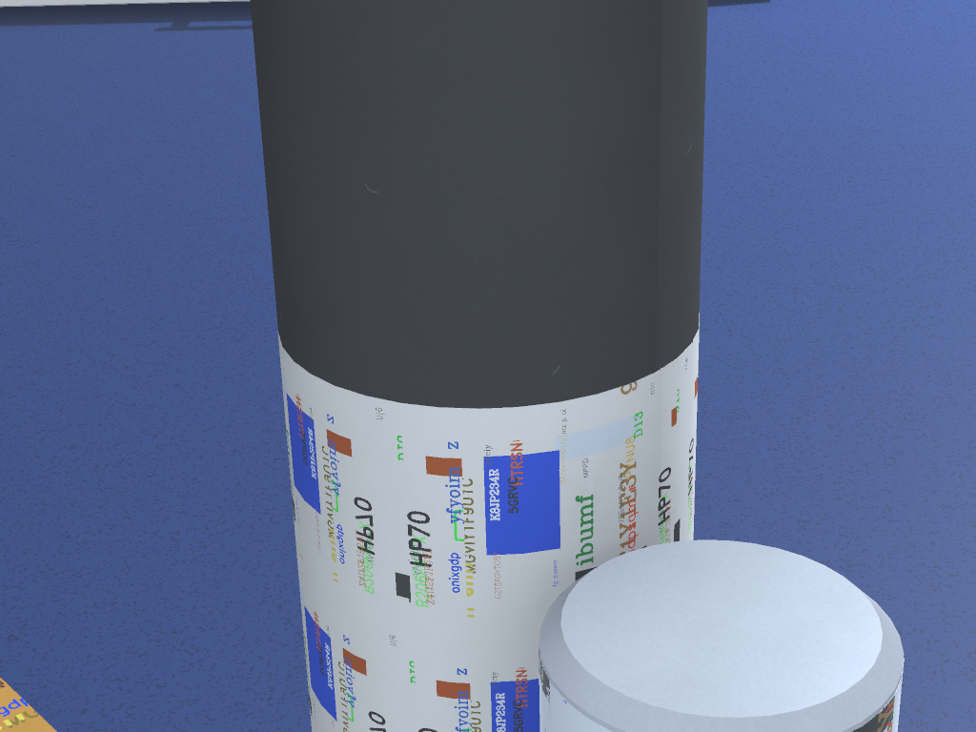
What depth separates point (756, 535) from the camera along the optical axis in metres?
0.576

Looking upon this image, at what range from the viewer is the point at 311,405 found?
1.110ft

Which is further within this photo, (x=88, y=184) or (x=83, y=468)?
(x=88, y=184)

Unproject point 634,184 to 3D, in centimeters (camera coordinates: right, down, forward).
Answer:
(2.7, -3.3, 31.0)

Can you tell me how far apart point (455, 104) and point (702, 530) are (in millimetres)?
313

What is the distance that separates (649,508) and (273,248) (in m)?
0.092

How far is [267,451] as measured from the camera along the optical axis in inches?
25.26

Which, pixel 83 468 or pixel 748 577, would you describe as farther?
pixel 83 468

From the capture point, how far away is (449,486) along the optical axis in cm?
32.6

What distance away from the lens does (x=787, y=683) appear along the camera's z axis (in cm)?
29.3

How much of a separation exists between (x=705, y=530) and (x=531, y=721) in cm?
24.1

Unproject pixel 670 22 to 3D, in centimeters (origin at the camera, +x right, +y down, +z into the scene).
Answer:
(3.3, -6.1, 30.5)

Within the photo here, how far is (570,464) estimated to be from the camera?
1.072 feet

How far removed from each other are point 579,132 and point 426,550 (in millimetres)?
89

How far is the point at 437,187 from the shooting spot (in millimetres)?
301

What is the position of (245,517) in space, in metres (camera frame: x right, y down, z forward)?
(-0.085, 0.053, 0.597)

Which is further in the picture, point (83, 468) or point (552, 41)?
point (83, 468)

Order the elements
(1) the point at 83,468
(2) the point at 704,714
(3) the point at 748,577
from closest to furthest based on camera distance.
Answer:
(2) the point at 704,714, (3) the point at 748,577, (1) the point at 83,468

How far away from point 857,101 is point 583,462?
30.06 inches

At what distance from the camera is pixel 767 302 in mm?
759

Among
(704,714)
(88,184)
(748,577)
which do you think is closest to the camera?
(704,714)

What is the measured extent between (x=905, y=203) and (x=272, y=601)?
0.459 m

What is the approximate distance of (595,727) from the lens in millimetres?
293
